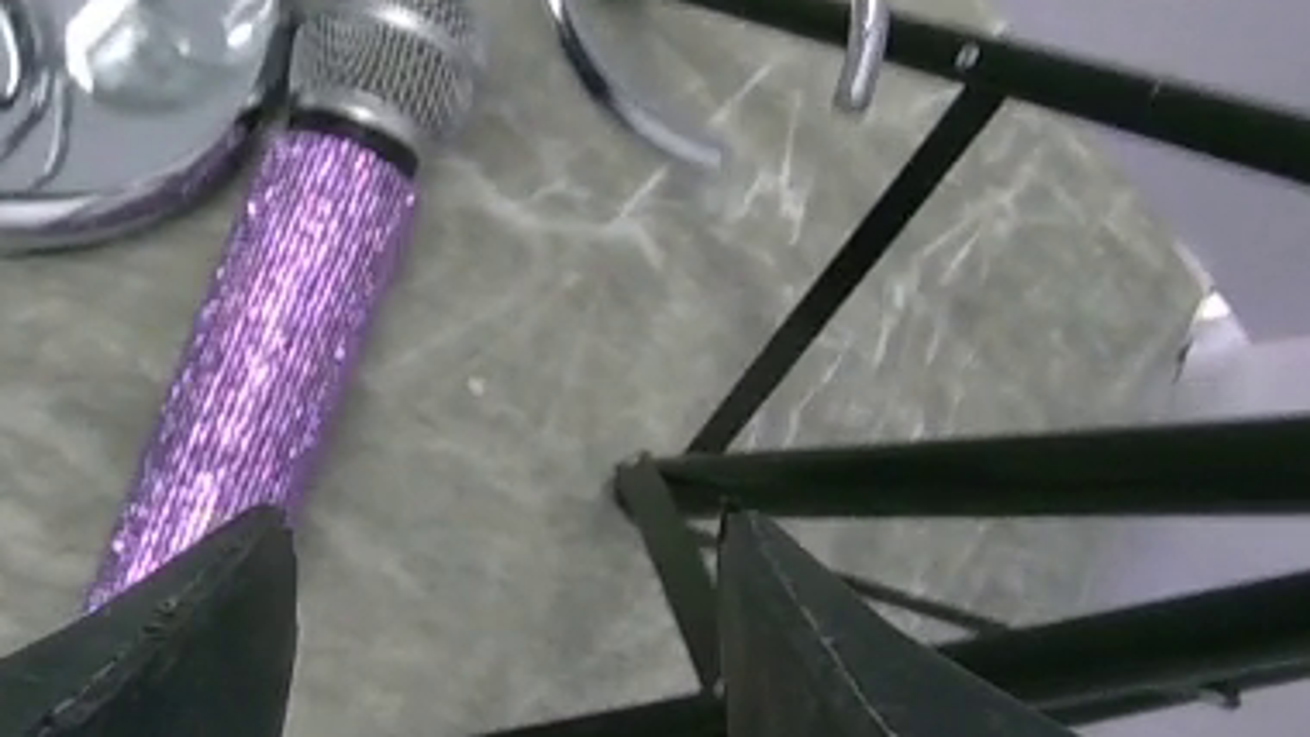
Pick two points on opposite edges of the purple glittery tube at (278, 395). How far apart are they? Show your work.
True size ≈ 3.8 cm
Edges: (183, 357), (333, 418)
Size in the image = √((333 - 183)² + (418 - 357)²) = 162 px
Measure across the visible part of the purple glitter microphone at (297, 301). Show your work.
True size ≈ 3.8 cm
Edges: (218, 272), (367, 327)
Size in the image = √((367 - 218)² + (327 - 272)²) = 159 px
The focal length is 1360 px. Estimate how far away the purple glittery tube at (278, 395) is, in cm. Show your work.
Depth = focal length · true size / size in the image = 1360 · 3.8 / 162 = 31.9 cm
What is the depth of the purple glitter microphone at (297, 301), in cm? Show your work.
Depth = focal length · true size / size in the image = 1360 · 3.8 / 159 = 32.5 cm
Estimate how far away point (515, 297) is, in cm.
40.2
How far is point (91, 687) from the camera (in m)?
0.093
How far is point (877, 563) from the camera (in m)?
0.476
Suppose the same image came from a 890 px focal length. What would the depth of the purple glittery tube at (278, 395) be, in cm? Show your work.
Depth = focal length · true size / size in the image = 890 · 3.8 / 162 = 20.9 cm
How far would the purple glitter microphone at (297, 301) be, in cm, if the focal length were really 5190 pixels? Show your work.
Depth = focal length · true size / size in the image = 5190 · 3.8 / 159 = 124.0 cm
